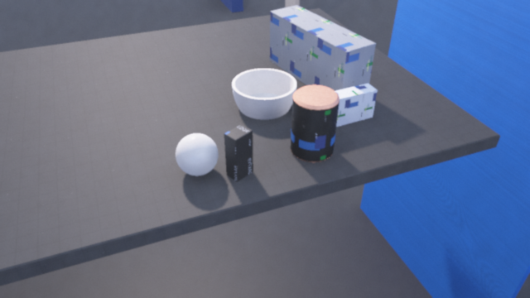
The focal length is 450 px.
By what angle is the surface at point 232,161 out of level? ~90 degrees
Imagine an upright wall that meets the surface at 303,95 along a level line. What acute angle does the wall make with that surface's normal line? ~0 degrees
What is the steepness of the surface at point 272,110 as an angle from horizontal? ~77 degrees
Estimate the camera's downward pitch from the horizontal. ~37 degrees
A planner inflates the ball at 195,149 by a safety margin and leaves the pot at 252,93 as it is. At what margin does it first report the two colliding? ~14 cm
